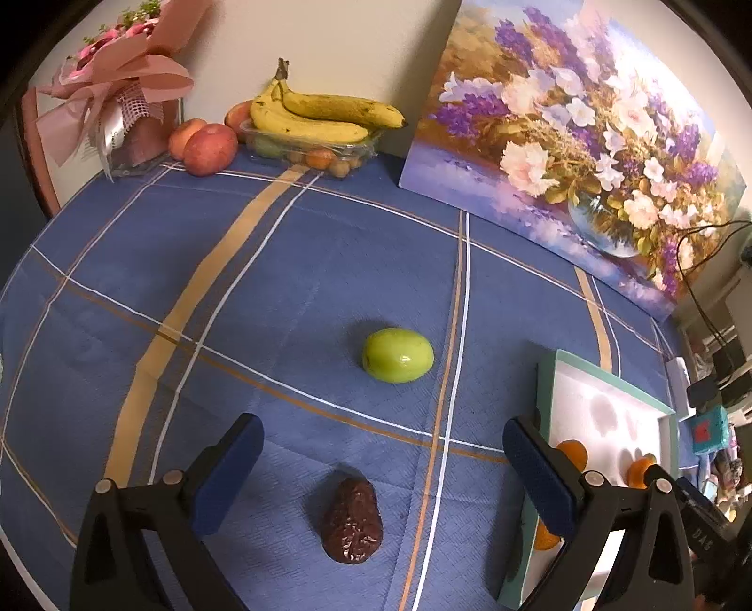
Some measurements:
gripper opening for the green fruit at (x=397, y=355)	5 centimetres
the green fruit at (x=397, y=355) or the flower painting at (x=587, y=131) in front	the green fruit
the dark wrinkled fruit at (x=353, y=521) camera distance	14 centimetres
